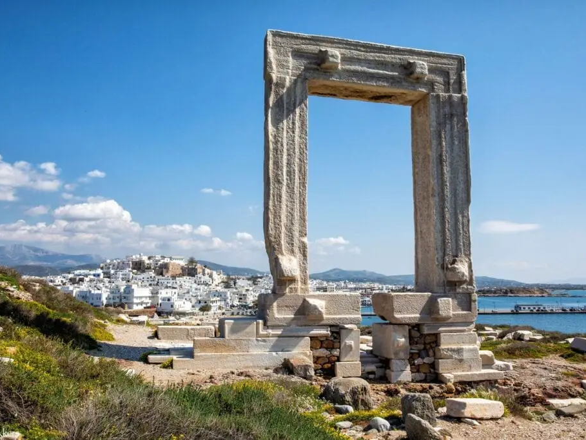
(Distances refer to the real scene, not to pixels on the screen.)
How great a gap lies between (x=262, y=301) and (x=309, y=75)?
14.2 ft

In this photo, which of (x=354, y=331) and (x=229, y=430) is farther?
(x=354, y=331)

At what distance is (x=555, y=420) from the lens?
24.0 feet

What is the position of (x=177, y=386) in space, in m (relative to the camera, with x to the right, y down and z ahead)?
(-1.35, 1.94, 5.93)

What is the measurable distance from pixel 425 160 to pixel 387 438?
20.2 feet

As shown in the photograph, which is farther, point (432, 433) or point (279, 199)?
point (279, 199)

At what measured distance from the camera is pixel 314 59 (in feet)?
32.0

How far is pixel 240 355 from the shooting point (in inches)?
340

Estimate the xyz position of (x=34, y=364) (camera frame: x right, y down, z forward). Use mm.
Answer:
(-2807, 1571, 5478)

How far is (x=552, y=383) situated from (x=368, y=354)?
11.5ft

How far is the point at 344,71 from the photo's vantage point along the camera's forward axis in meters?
9.92

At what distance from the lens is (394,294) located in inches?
372

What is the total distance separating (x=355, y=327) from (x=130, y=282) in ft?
242

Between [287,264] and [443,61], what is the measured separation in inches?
215

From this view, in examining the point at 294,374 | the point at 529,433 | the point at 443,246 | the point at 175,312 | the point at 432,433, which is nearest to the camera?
the point at 432,433

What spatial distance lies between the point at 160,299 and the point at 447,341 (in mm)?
53870

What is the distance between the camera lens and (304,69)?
9651 mm

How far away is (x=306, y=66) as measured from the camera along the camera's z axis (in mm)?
9660

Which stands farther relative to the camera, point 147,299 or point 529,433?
point 147,299

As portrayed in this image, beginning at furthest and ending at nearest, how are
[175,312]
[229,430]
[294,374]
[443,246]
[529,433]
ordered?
1. [175,312]
2. [443,246]
3. [294,374]
4. [529,433]
5. [229,430]

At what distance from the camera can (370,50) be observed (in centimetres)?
1007

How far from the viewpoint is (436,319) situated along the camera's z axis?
31.8 ft

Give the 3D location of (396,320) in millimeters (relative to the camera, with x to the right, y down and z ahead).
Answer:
(1938, 1885, 9498)
